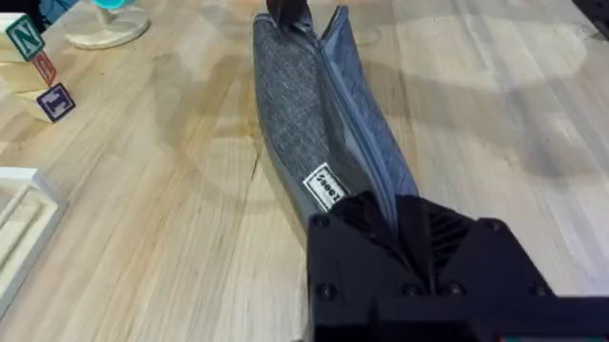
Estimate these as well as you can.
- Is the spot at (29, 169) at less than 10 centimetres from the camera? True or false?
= False
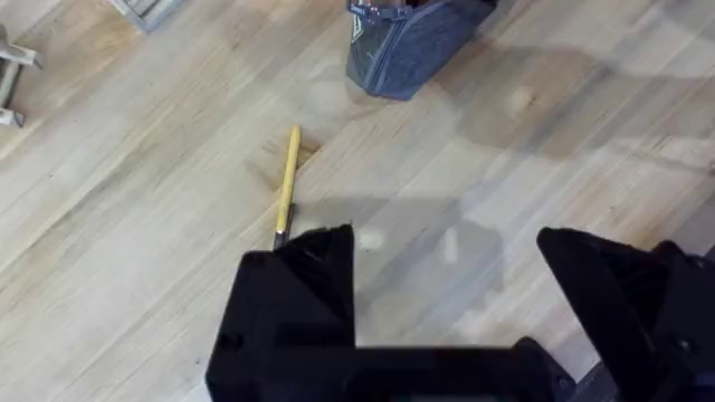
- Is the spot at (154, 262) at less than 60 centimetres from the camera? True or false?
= True
